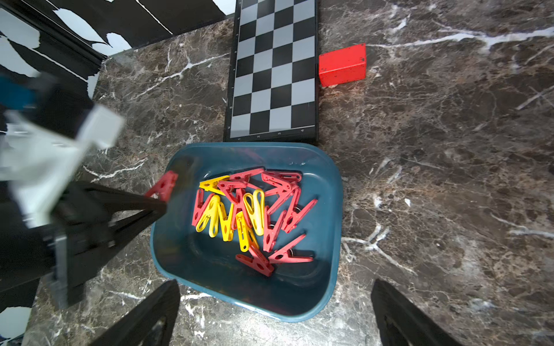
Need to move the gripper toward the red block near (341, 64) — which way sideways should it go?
Right

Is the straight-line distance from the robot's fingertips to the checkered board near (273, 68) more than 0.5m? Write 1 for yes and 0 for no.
0

